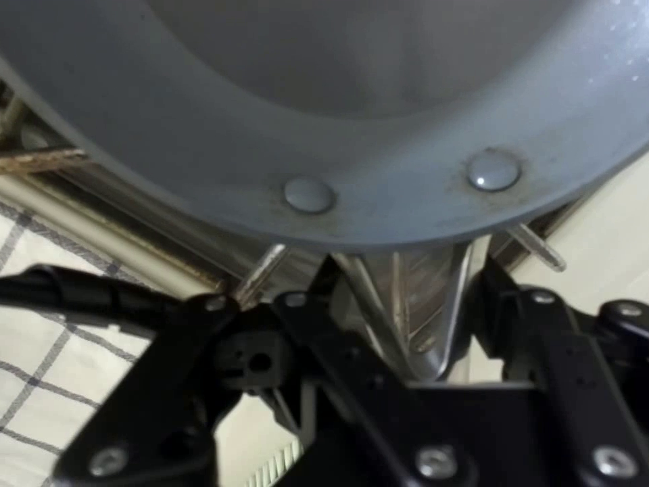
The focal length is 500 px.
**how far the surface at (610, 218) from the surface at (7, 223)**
It's about 0.262 metres.

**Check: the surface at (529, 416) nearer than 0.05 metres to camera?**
no

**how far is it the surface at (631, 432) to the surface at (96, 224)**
It's about 0.196 metres.

